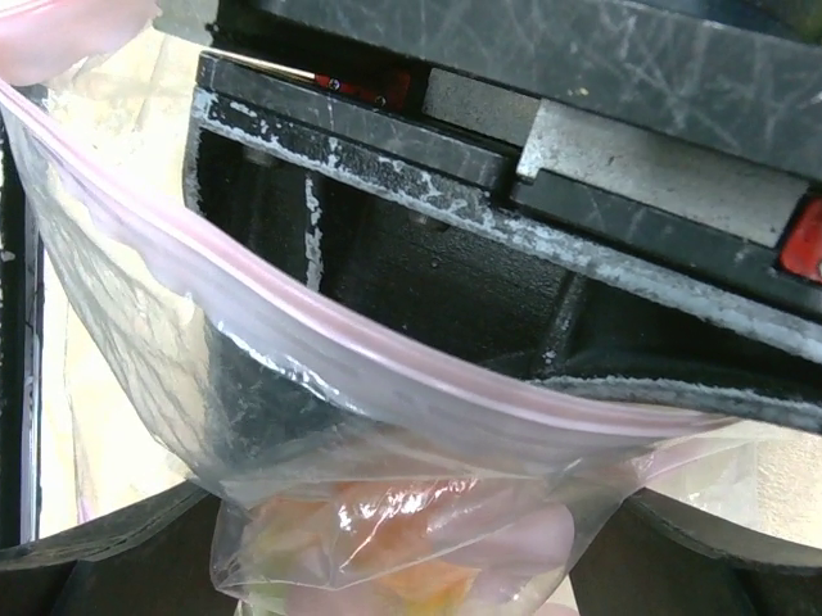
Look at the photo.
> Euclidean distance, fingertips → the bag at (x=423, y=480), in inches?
Roughly 2.3 in.
